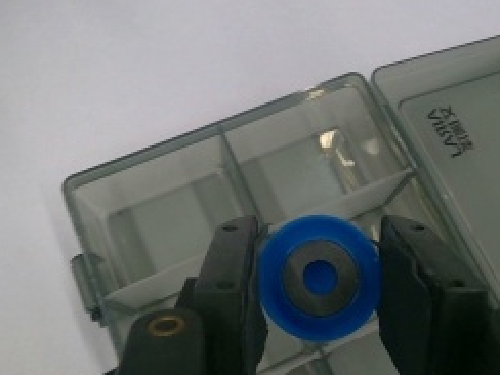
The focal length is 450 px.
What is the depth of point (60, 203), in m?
0.209
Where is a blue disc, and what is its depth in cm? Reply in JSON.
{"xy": [312, 228], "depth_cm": 8.8}
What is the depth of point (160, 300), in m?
0.195
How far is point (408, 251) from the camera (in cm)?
8.2
